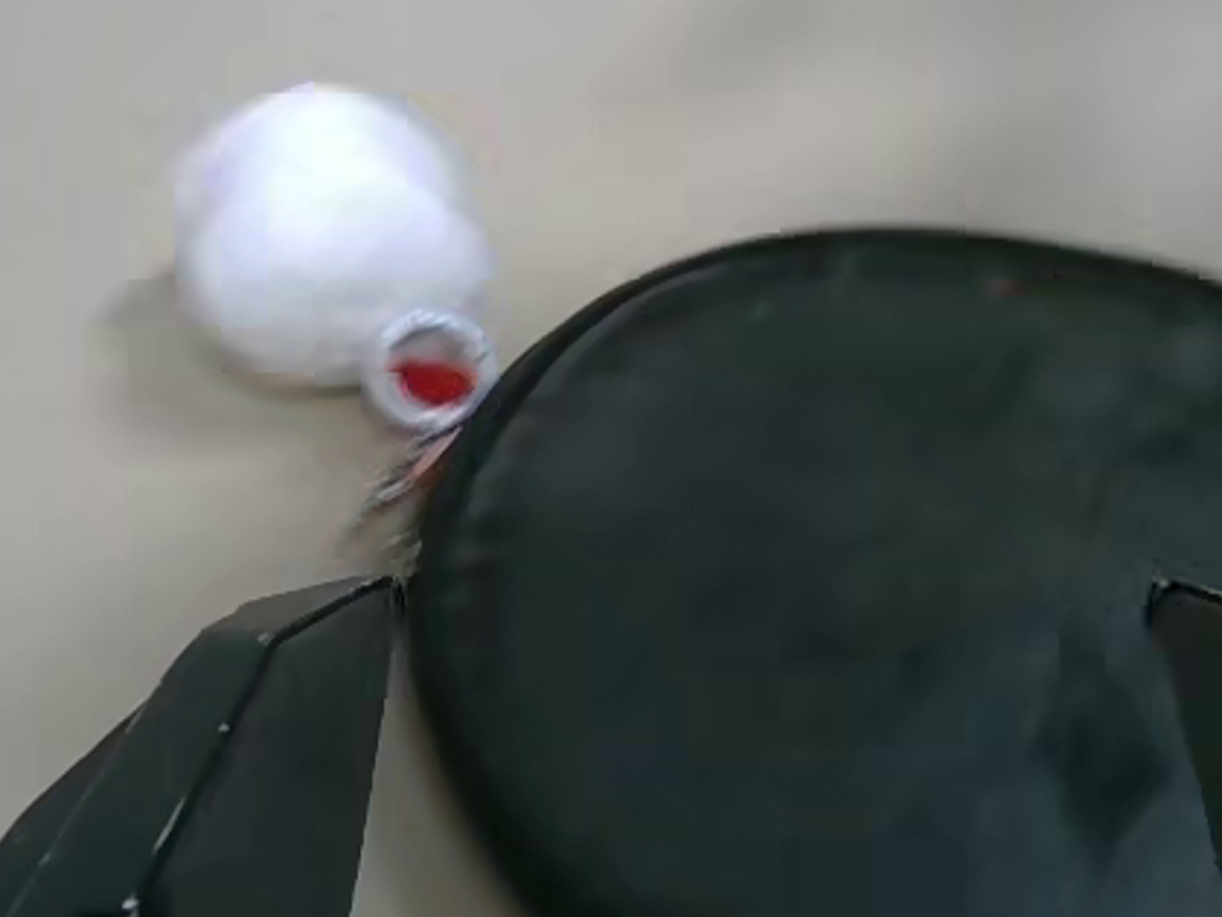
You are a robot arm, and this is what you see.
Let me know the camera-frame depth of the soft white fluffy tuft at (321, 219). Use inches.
Close to 7.9in.

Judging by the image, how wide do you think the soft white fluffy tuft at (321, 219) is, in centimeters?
That'd be about 5.6cm.

